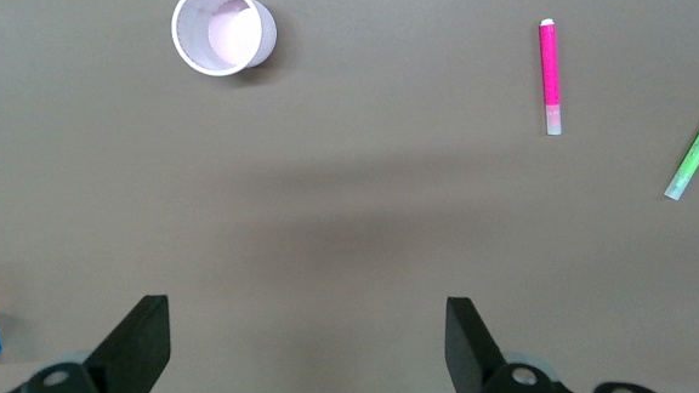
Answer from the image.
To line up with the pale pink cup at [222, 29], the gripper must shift left.
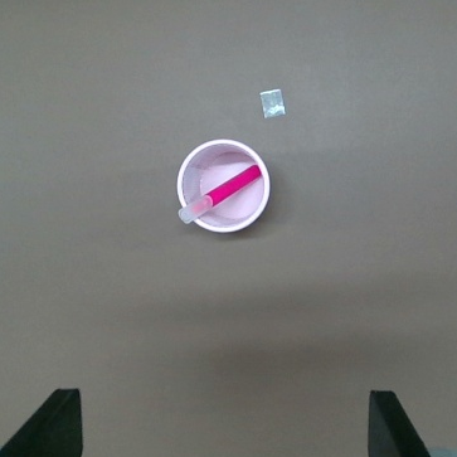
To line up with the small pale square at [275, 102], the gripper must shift right.
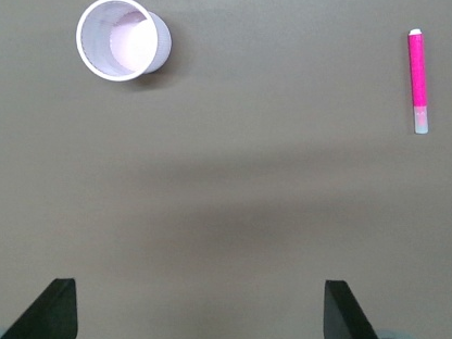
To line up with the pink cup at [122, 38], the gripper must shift left.
